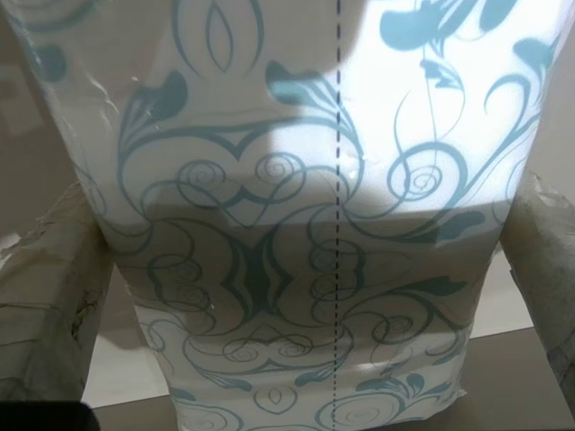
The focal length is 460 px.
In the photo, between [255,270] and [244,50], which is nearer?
[244,50]

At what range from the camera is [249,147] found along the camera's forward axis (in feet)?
0.230

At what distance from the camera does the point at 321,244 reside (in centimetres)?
8.5

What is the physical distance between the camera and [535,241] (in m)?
0.093

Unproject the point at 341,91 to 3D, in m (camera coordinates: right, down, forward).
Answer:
(0.008, -0.018, 0.066)

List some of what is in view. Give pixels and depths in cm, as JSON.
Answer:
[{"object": "tissue pack", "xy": [303, 229], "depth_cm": 8.2}]

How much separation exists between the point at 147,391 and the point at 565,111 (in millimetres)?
183

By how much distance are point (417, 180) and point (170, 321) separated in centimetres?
5.9

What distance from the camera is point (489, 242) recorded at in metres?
0.093

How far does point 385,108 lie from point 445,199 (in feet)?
0.076

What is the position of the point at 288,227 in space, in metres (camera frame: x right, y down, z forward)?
(0.000, 0.002, 0.082)

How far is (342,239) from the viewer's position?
8.5 centimetres

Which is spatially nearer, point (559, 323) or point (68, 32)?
point (68, 32)

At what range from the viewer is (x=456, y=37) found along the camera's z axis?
0.063 m

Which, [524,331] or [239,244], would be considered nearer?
[239,244]

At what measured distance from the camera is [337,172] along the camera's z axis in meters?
0.075

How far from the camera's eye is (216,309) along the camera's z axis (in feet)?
0.314

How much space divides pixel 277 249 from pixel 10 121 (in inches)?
2.90
